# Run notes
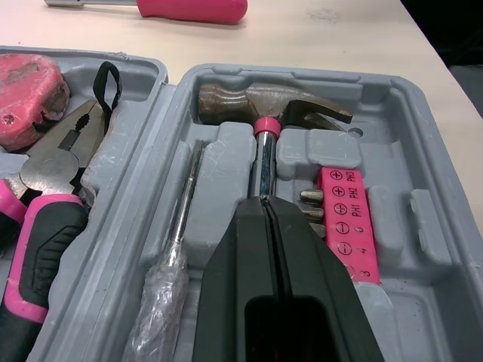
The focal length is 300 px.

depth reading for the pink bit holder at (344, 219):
4.1 inches
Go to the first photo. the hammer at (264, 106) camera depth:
5.5 inches
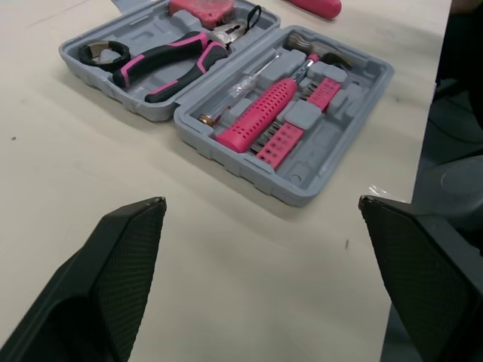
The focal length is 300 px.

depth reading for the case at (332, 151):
8.3 inches
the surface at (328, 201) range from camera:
8.2 inches
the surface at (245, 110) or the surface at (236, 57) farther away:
the surface at (236, 57)
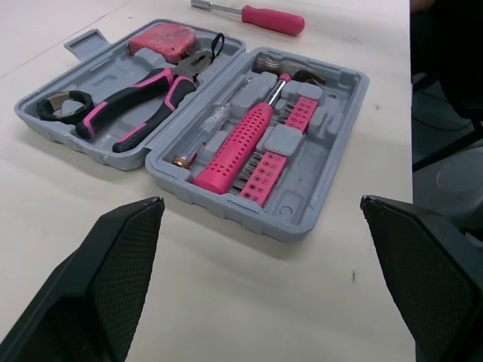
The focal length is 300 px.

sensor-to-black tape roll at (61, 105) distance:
9.6 inches
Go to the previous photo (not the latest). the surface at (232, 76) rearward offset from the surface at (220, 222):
2.4 inches
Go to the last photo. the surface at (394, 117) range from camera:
10.7 inches
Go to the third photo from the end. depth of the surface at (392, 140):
5.6 inches
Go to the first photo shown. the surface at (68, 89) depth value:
6.1 inches
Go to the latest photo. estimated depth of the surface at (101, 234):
2.7 inches
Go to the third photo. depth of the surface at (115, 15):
15.6 inches
